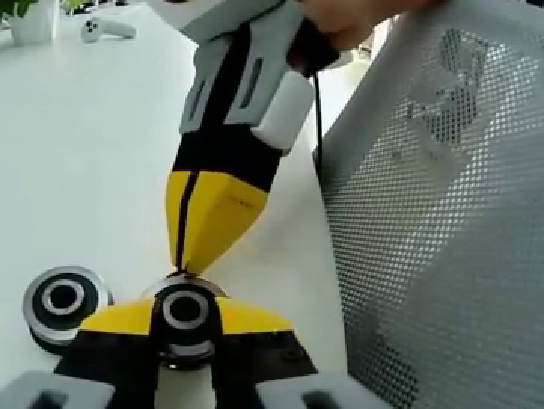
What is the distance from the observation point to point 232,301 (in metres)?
0.116

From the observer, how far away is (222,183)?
127mm

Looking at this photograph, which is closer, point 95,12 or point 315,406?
point 315,406

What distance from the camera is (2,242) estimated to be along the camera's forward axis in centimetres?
14.3

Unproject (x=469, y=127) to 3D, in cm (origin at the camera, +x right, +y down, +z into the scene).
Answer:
(12.7, -4.1, 16.9)

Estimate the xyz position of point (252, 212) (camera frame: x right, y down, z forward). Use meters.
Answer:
(-0.008, 0.003, 0.138)

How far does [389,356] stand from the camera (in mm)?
161

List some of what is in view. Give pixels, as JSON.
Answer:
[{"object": "dark ring", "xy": [44, 299]}]

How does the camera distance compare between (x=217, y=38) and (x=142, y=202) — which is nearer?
(x=217, y=38)

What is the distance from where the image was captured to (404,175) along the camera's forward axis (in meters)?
0.206

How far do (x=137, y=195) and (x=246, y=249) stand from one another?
0.084 metres

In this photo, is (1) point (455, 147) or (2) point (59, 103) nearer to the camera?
(1) point (455, 147)

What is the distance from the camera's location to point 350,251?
0.221m

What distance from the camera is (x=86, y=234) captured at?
0.167m

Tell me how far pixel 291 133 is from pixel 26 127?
11.09 inches

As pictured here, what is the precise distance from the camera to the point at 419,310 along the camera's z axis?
163mm

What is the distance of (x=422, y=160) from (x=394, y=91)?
69mm

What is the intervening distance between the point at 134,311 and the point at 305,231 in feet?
0.421
